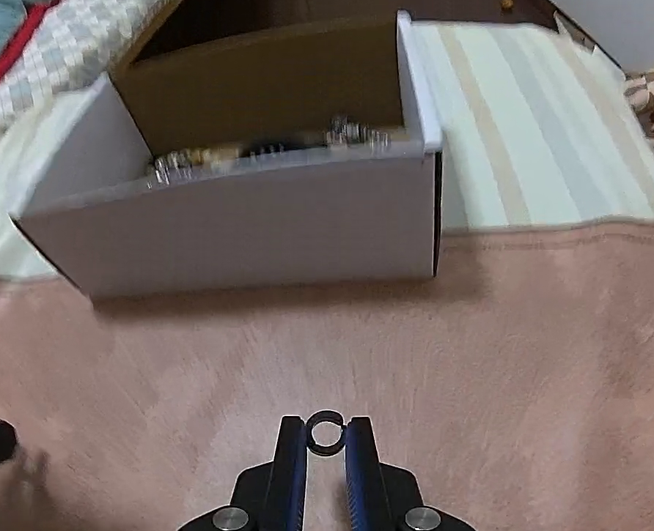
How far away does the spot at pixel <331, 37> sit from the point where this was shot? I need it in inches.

Estimated at 8.7 inches.

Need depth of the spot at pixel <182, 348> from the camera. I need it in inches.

Approximately 7.6 inches.

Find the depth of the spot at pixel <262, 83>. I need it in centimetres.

Its depth is about 24.5 centimetres.

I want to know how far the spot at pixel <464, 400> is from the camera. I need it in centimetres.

Looks like 15.7 centimetres.

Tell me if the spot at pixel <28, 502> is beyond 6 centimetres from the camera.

Yes.

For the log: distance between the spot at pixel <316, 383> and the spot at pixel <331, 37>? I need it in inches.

Approximately 6.9 inches.

